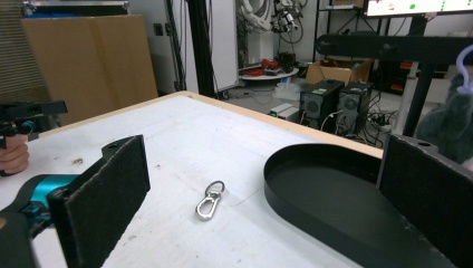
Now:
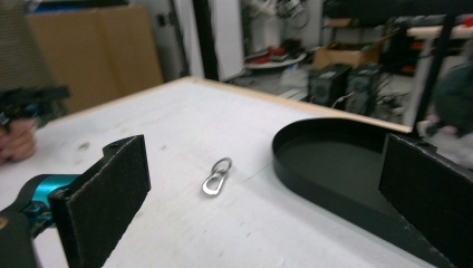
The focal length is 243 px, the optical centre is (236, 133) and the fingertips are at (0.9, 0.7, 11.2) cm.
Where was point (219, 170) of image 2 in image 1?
[212, 192]
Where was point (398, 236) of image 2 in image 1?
[379, 263]
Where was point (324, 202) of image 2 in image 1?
[311, 230]
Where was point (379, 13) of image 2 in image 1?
[367, 54]
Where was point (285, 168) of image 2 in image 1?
[275, 193]
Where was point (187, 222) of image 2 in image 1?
[180, 246]
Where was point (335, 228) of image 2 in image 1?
[321, 256]
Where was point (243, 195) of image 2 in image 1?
[235, 220]
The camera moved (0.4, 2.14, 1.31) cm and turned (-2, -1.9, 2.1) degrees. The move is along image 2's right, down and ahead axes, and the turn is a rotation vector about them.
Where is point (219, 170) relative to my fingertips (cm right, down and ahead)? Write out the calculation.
Same point in image 1: (212, 192)
Lens distortion: small
Corrected for the turn = (212, 192) rotated by (2, 1.9, -2.1) degrees = (222, 184)
Disparity in y = 184 - 170 = 14 px
Pixels from centre = 184 - 133 = 51 px
Depth = (focal length * move down - pixels from centre * move ahead) / disparity = (243 * 2.14 - 51 * 1.31) / 14 = (520.02 - 66.81) / 14 = 453.21 / 14 = 32.4 cm
Right of the camera = (x - centre x) * depth / focal length = (219 - 236) * 32.4 / 243 = -2.3 cm
Down from the camera = (y - centre y) * depth / focal length = (170 - 133) * 32.4 / 243 = 4.9 cm
From the fingertips = (right, down, depth) - fingertips = (-2.3, 4.9, 32.4) - (0.9, 0.7, 11.2) = (-3.2, 4.2, 21.2) cm
Between the fingers? no
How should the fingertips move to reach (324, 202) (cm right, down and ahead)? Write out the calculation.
Same point in image 1: (311, 230)
Lens distortion: small
Corrected for the turn = (311, 230) rotated by (2, 1.9, -2.1) degrees = (322, 218)
Disparity in y = 218 - 202 = 16 px
Pixels from centre = 218 - 133 = 85 px
Depth = (focal length * move down - pixels from centre * move ahead) / disparity = (243 * 2.14 - 85 * 1.31) / 16 = (520.02 - 111.35) / 16 = 408.67 / 16 = 25.5 cm
Right of the camera = (x - centre x) * depth / focal length = (324 - 236) * 25.5 / 243 = 9.2 cm
Down from the camera = (y - centre y) * depth / focal length = (202 - 133) * 25.5 / 243 = 7.2 cm
From the fingertips = (right, down, depth) - fingertips = (9.2, 7.2, 25.5) - (0.9, 0.7, 11.2) = (8.3, 6.5, 14.3) cm
Between the fingers? no
